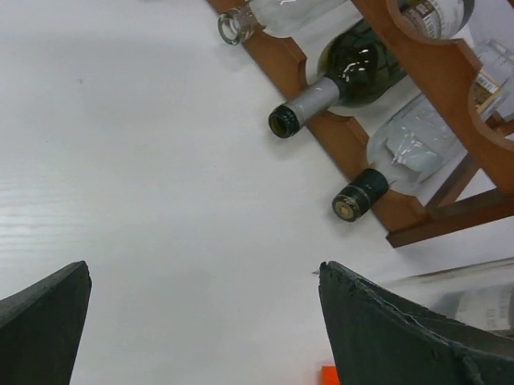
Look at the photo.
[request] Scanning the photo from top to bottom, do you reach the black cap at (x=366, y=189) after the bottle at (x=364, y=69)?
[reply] yes
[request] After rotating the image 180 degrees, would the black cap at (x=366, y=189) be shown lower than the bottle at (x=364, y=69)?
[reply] no
